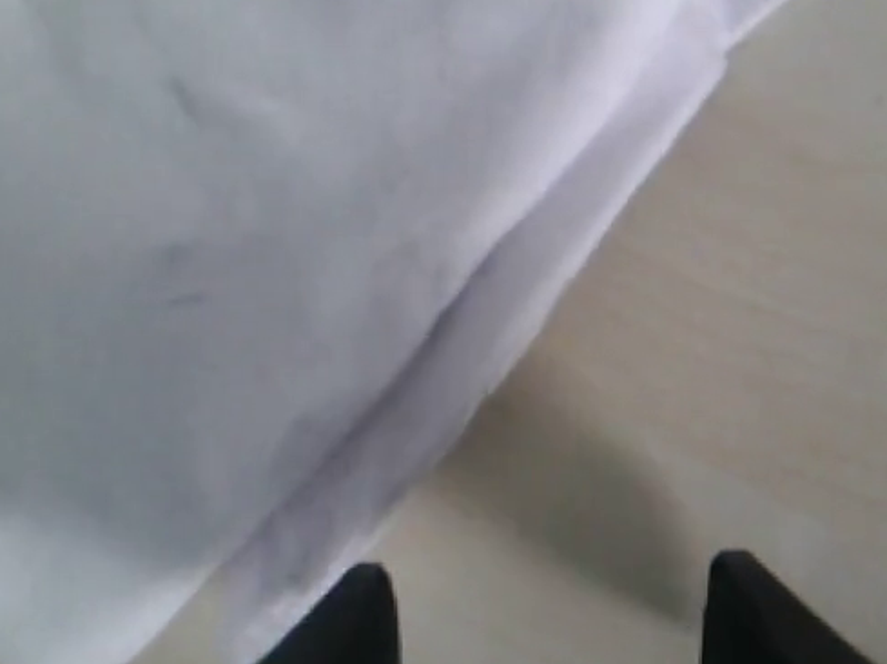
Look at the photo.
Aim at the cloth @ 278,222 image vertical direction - up
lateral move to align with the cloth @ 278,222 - left: 4.4 centimeters
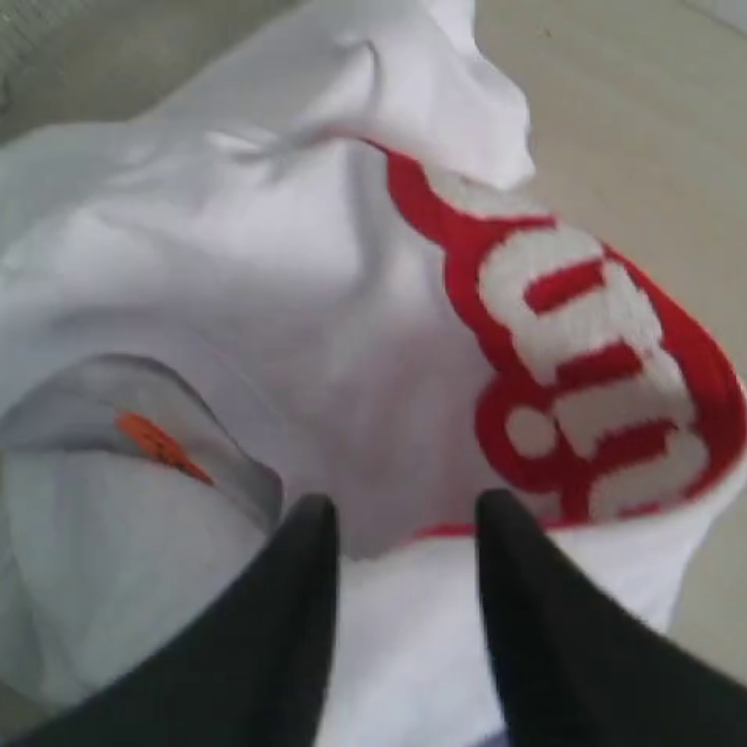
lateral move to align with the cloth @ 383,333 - left: 0.9 centimeters
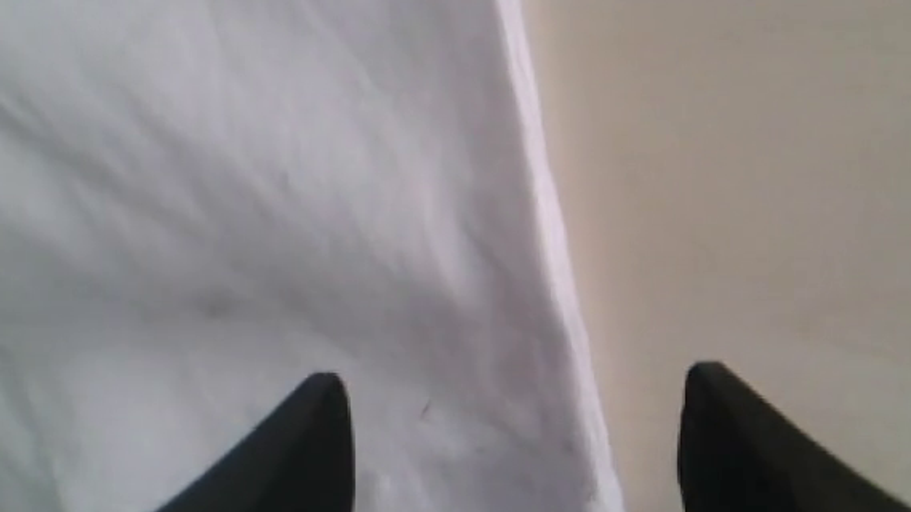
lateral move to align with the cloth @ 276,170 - left: 4.4 centimeters
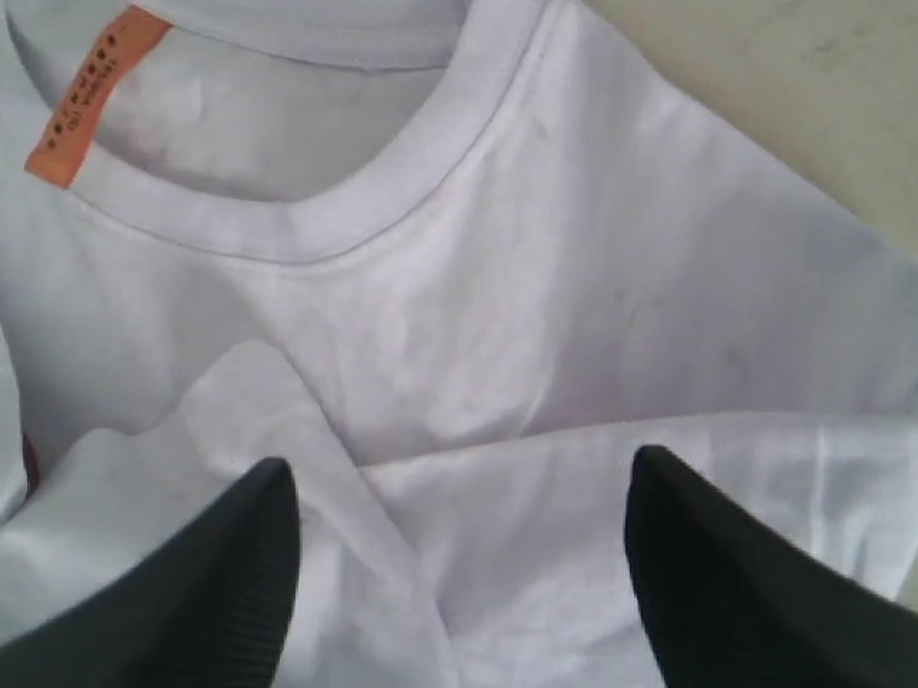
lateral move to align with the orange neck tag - left: 9.4 centimeters
